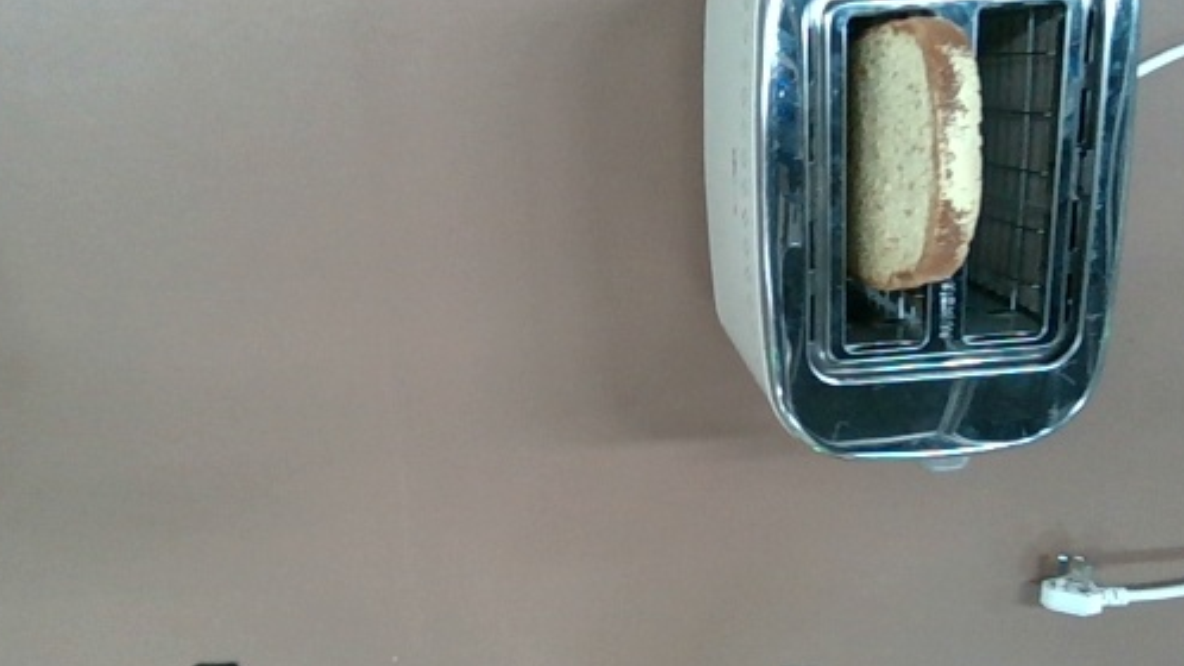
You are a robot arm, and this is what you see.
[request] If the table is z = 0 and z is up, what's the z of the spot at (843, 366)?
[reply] about 0.179 meters
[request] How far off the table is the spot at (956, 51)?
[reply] about 0.205 meters
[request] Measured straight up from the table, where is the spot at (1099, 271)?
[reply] about 0.180 meters
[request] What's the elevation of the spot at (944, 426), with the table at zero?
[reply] about 0.179 meters
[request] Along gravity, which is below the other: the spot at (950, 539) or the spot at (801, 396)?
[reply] the spot at (950, 539)
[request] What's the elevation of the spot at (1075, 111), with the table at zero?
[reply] about 0.176 meters
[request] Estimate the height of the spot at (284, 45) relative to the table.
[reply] about 0.000 meters
